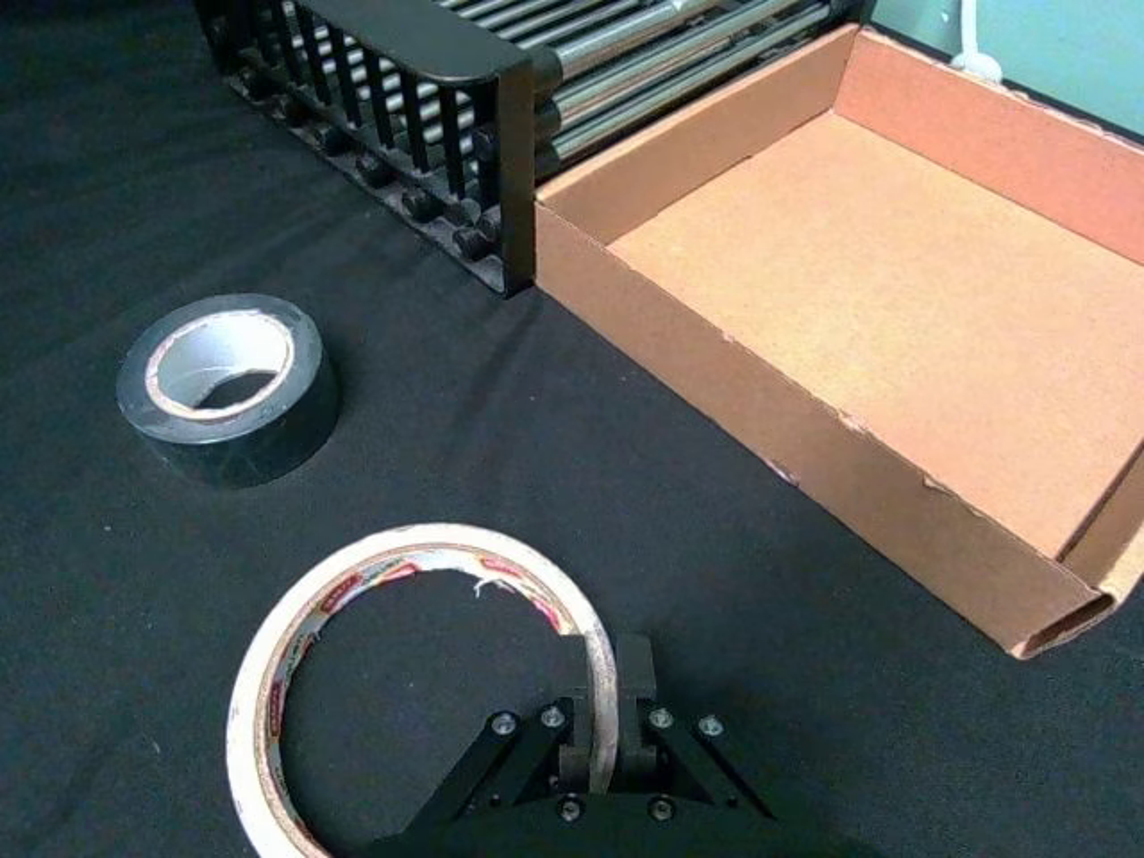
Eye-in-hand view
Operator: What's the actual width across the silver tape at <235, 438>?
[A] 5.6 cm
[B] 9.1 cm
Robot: A
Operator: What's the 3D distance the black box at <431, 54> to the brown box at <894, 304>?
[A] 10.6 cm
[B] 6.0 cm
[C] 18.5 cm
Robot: C
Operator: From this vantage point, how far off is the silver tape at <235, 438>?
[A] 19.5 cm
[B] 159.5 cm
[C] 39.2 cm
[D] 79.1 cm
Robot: A
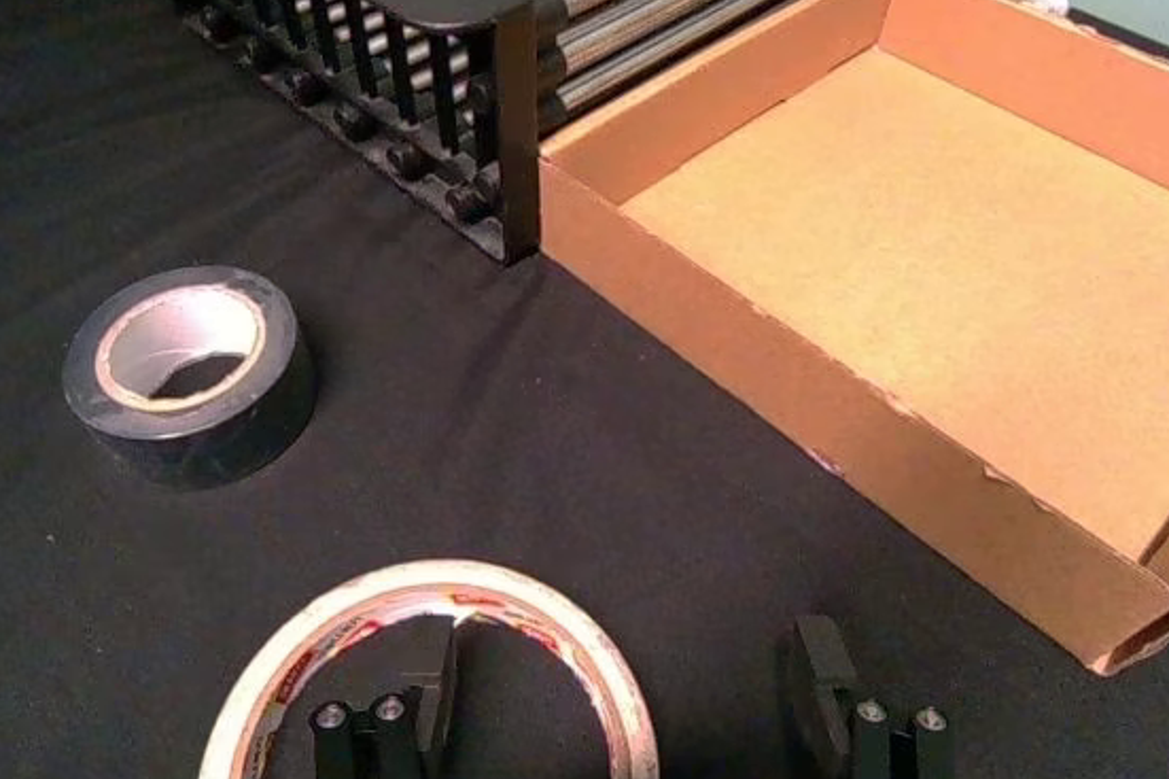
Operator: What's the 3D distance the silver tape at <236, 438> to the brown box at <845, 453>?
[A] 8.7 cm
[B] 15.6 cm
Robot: B
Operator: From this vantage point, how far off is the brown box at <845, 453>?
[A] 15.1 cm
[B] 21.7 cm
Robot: B
